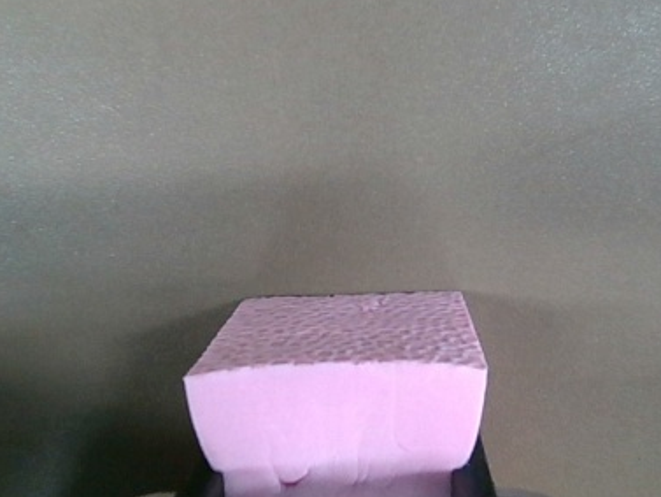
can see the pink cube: yes
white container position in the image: no white container in this image
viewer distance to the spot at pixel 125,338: 0.198 meters
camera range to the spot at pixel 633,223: 0.180 meters
